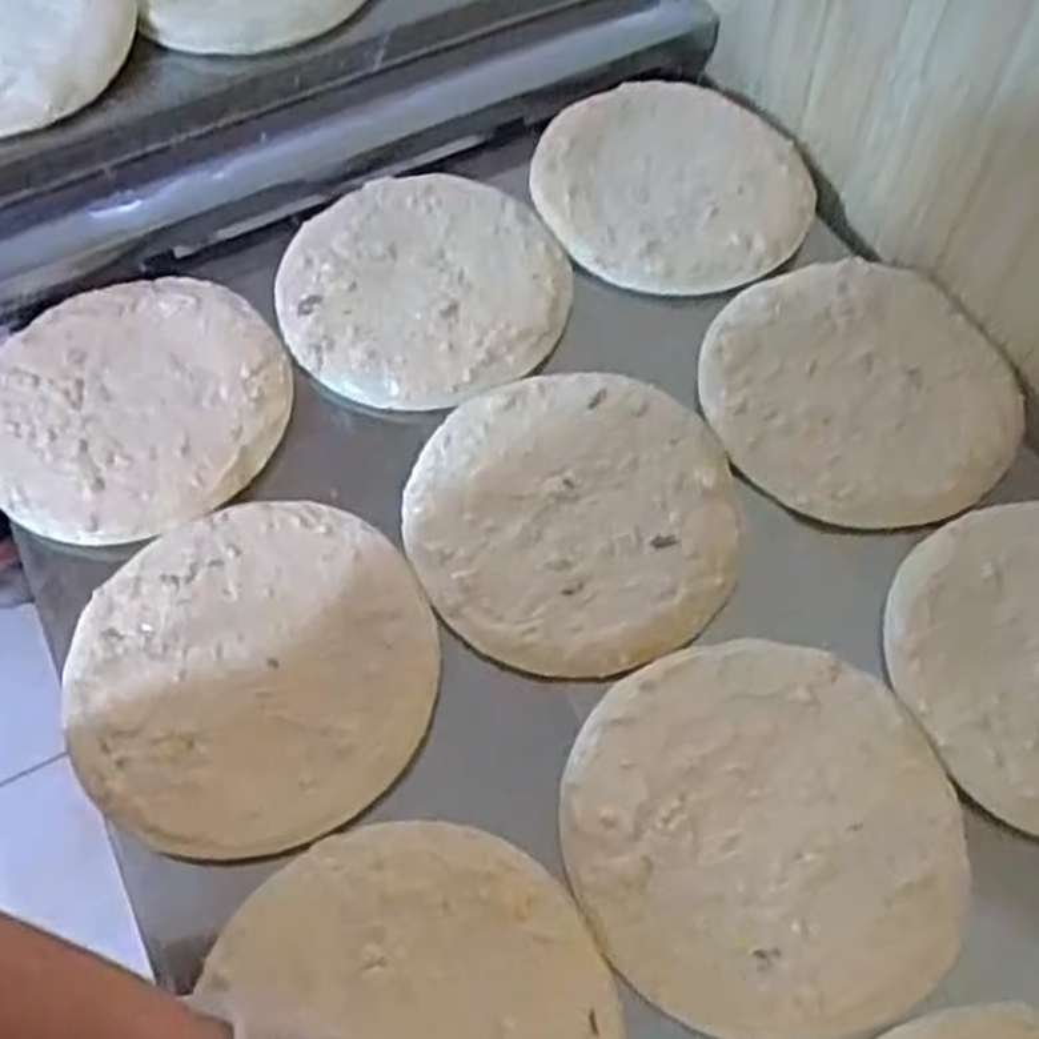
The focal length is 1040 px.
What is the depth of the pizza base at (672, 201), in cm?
77.3
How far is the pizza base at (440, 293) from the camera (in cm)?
72.7
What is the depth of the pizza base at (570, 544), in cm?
63.5
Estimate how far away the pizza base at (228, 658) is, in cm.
58.9
